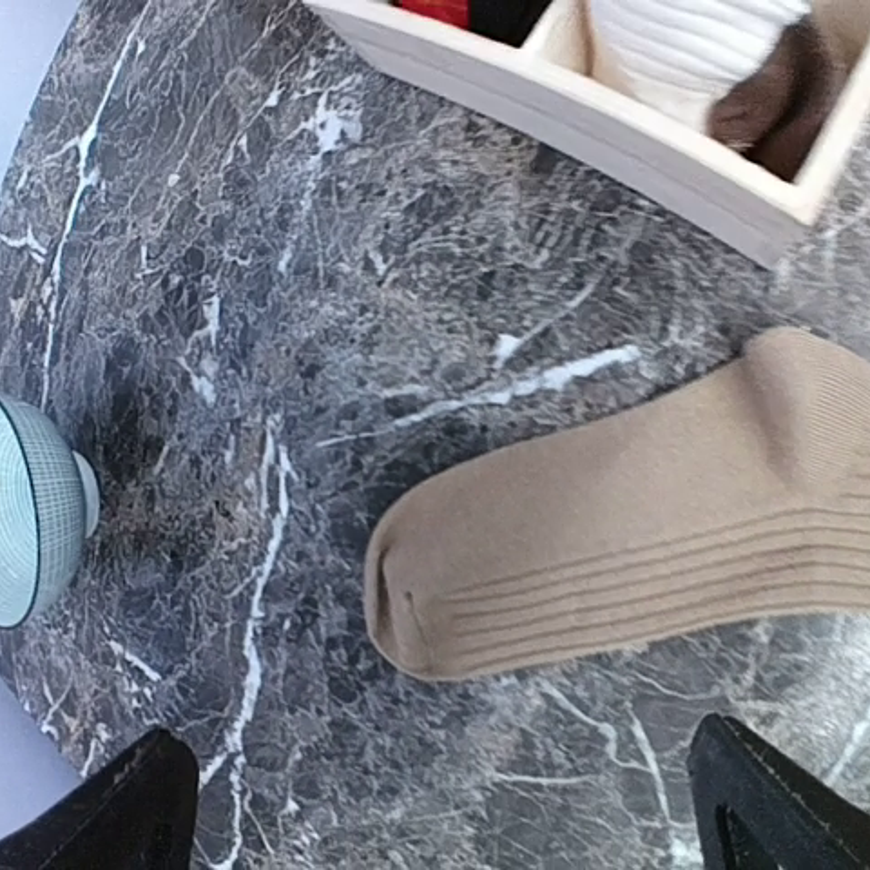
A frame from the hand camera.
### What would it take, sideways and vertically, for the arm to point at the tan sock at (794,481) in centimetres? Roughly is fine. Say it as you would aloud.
Ten centimetres right and one centimetre up.

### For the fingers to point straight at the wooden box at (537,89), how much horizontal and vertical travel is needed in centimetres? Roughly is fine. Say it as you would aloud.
Two centimetres right and eleven centimetres up.

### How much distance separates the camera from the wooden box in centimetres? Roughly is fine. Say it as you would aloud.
Fourteen centimetres.

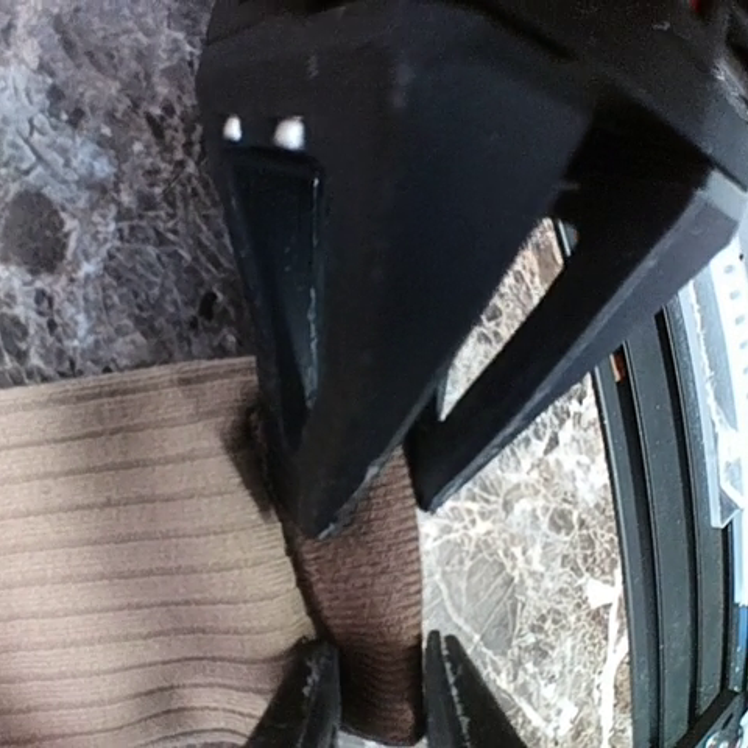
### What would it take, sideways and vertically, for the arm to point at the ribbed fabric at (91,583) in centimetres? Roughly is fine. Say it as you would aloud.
Five centimetres left and two centimetres up.

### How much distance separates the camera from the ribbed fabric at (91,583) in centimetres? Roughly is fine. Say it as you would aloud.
Eight centimetres.

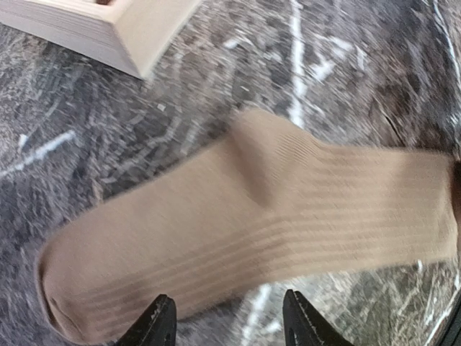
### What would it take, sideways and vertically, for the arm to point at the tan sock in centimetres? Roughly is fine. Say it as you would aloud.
Two centimetres right and two centimetres up.

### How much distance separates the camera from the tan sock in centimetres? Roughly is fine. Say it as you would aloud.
Twelve centimetres.

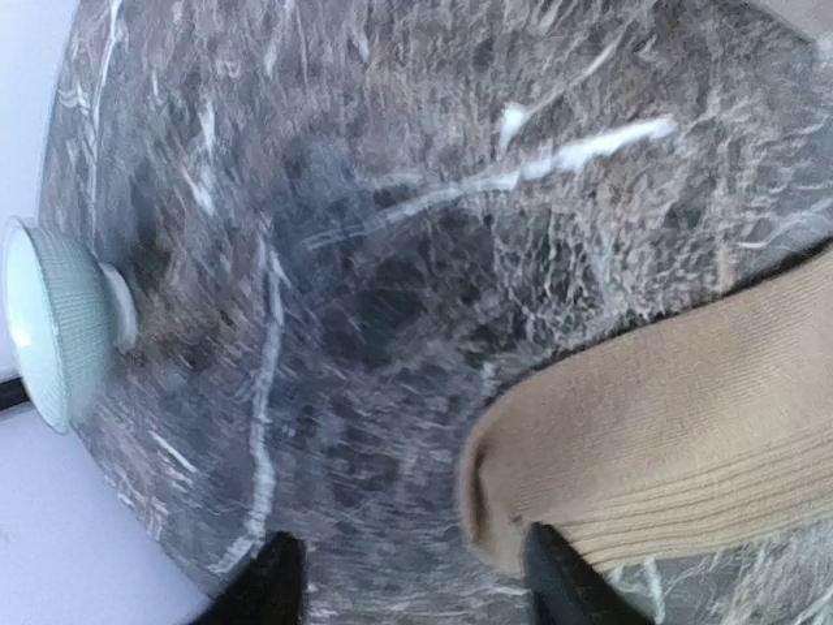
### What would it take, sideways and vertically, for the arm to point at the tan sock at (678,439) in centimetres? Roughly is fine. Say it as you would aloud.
Seven centimetres right and two centimetres up.

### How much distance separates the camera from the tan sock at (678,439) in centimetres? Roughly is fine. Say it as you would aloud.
Ten centimetres.

